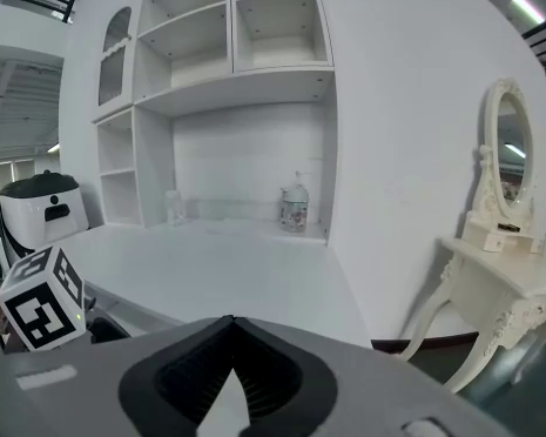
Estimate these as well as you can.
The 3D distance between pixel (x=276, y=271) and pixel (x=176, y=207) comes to 49.6 centimeters.
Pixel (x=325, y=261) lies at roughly 44.5 centimeters from the camera.
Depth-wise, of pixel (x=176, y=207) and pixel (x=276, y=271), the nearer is pixel (x=276, y=271).
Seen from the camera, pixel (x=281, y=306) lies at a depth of 27.9 centimeters.
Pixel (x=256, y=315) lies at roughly 25.2 centimeters from the camera.
